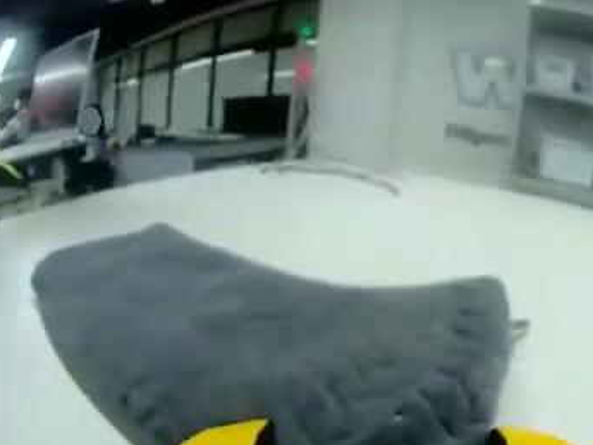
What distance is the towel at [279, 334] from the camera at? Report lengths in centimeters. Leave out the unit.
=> 17.6
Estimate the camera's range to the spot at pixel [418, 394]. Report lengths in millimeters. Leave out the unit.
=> 117
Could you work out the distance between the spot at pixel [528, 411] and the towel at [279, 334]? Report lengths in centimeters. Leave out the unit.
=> 14.6
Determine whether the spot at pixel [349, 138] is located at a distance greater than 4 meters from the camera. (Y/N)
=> N
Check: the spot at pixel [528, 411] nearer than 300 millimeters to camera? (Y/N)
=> Y
